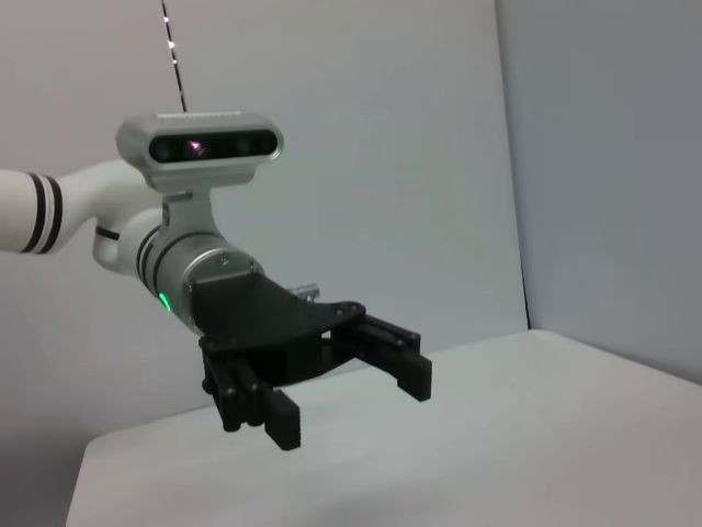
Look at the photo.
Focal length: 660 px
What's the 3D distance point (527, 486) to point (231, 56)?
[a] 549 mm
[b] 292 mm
a
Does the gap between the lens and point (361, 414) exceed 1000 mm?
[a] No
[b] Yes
a
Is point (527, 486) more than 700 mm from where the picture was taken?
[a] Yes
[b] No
b
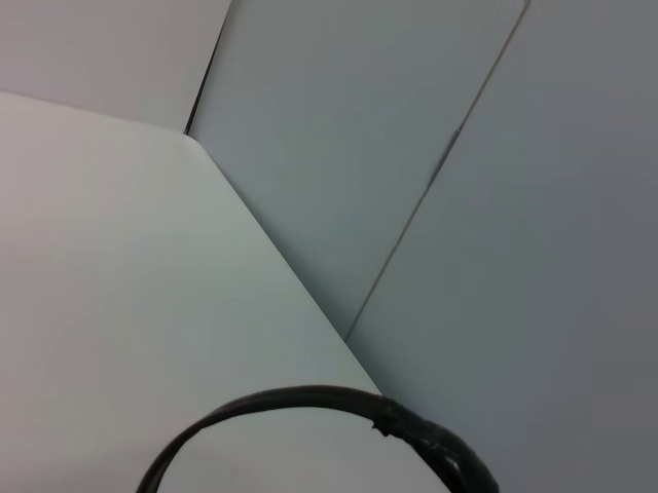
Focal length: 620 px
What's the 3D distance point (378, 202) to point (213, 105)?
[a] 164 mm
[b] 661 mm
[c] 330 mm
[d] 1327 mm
c
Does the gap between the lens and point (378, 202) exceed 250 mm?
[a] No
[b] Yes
b
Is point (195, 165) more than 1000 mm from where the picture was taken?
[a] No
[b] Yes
a
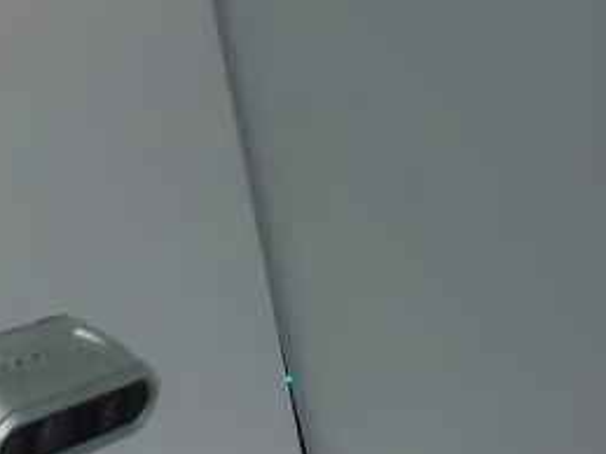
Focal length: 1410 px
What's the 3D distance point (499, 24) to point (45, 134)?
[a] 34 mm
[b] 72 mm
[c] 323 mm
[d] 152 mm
c
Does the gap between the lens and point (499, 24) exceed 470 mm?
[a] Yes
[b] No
a
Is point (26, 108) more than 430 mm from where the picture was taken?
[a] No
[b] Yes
b
